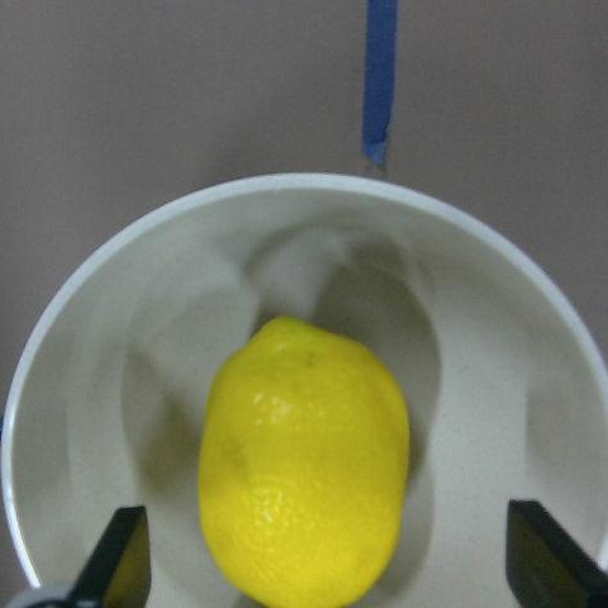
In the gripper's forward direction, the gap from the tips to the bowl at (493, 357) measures 0.031 m.
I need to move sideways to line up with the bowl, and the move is 0.056 m right.
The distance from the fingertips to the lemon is 0.024 m.
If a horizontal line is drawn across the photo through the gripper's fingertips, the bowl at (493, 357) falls above it.
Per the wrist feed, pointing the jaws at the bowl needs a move up.
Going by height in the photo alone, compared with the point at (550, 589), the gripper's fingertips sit higher.
